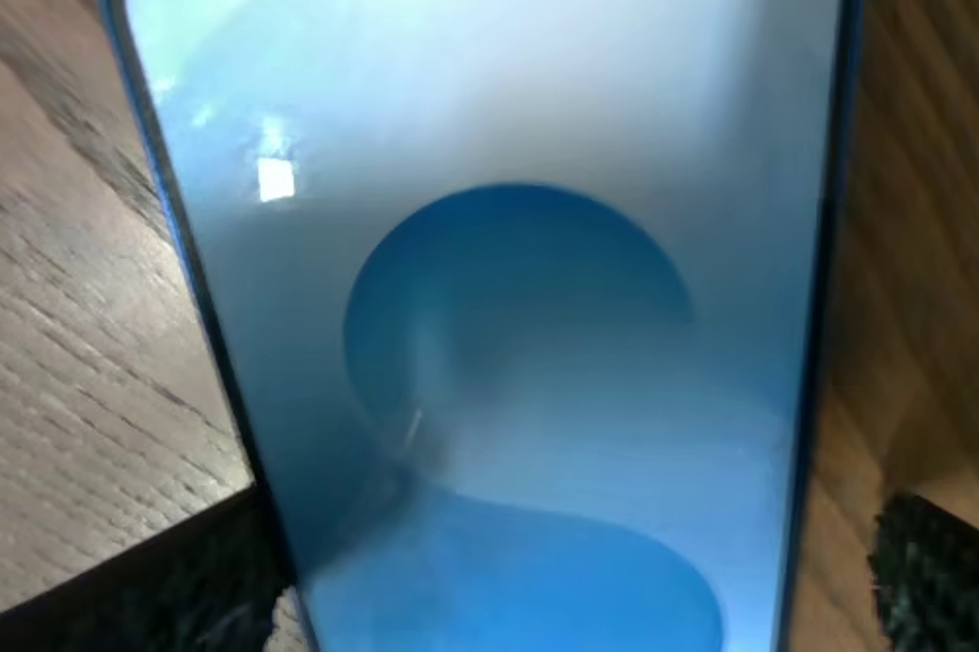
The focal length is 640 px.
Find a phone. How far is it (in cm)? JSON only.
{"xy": [496, 141], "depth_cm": 7.4}
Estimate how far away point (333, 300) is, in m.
0.080
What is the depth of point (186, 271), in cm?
8.0
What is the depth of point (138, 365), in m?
0.085
